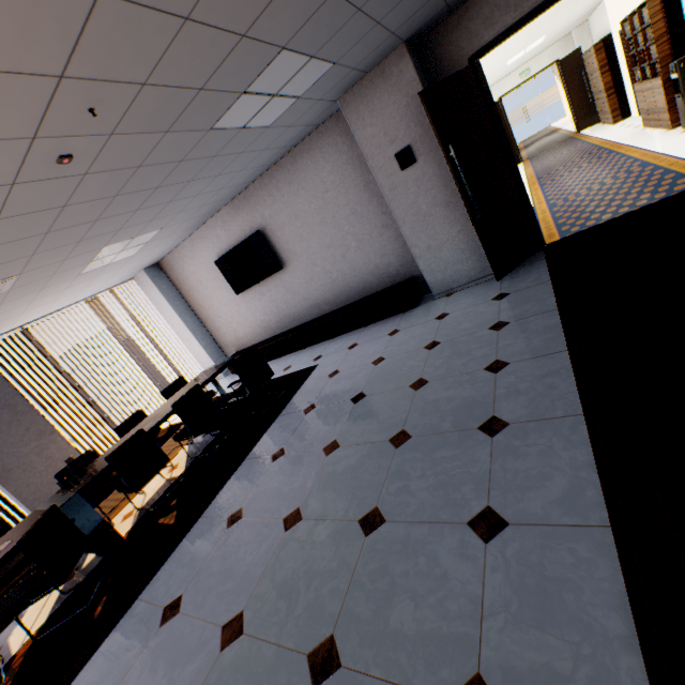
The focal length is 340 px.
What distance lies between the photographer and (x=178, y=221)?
546cm

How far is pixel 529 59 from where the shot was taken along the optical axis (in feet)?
38.5

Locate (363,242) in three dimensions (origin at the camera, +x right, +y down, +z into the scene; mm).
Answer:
(347, -1662, 5688)

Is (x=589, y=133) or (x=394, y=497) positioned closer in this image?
(x=394, y=497)

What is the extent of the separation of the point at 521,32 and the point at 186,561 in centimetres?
1040

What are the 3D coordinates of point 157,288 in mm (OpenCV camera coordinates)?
(-4134, -1210, 7668)

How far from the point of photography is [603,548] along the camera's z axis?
1480 mm

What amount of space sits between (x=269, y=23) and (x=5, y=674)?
5.44 m

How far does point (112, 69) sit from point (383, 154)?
337cm

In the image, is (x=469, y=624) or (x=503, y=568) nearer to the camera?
(x=469, y=624)

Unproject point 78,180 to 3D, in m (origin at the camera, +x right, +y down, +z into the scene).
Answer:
(-2.07, -1.27, 2.69)

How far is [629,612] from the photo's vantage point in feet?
4.17

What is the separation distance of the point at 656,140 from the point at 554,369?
273 inches

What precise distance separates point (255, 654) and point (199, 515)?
1.82 m

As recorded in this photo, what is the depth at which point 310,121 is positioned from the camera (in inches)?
181

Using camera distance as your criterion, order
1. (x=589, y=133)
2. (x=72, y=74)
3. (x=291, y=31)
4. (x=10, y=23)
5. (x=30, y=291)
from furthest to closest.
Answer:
1. (x=589, y=133)
2. (x=30, y=291)
3. (x=291, y=31)
4. (x=72, y=74)
5. (x=10, y=23)

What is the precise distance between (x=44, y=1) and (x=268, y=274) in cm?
535

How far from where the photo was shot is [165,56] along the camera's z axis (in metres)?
1.98

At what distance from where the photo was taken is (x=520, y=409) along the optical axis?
2.42 meters

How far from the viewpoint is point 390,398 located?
137 inches

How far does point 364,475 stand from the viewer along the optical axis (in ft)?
8.79

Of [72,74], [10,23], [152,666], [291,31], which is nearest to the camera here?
[10,23]

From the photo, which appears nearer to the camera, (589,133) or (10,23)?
(10,23)
